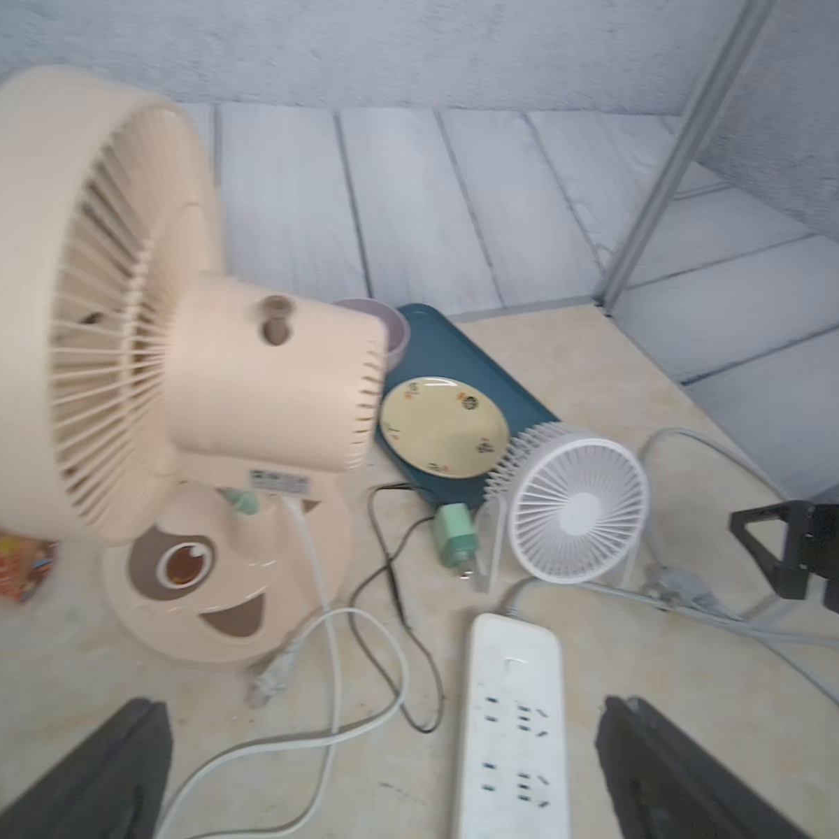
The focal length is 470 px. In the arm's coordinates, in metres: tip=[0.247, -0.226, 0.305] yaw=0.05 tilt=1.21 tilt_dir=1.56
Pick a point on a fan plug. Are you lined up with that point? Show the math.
Fan plug: pixel (272, 671)
Where the gripper would land if it went straight down: (292, 822)
Gap right in the picture: about -0.023 m
Gap up in the picture: about 0.085 m
Picture right, in the arm's axes = (cos(yaw), sin(yaw)) = (cos(0.05), sin(0.05)) = (0.999, 0.050)
Picture up, in the arm's axes = (-sin(yaw), cos(yaw)) = (-0.050, 0.999)
Move = gap right * picture right + gap up * picture up = -0.023 * (0.999, 0.050) + 0.085 * (-0.050, 0.999) = (-0.027, 0.084) m
Goal = tip + move = (0.247, -0.226) + (-0.027, 0.084) = (0.220, -0.142) m
Distance to move = sqrt((-0.027)^2 + 0.084^2) = 0.088 m
Lined up (within 0.02 m)? 0.088 >= 0.02, so no
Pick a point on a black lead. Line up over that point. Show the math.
Black lead: pixel (375, 522)
Where the gripper would land if it went straight down: (292, 822)
Gap right in the picture: about 0.060 m
Gap up in the picture: about 0.211 m
Picture right, in the arm's axes = (cos(yaw), sin(yaw)) = (cos(0.05), sin(0.05)) = (0.999, 0.050)
Picture up, in the arm's axes = (-sin(yaw), cos(yaw)) = (-0.050, 0.999)
Move = gap right * picture right + gap up * picture up = 0.060 * (0.999, 0.050) + 0.211 * (-0.050, 0.999) = (0.049, 0.214) m
Goal = tip + move = (0.247, -0.226) + (0.049, 0.214) = (0.296, -0.012) m
Distance to move = sqrt(0.049^2 + 0.214^2) = 0.220 m
Lined up before the move (within 0.02 m)? 0.220 >= 0.02, so no
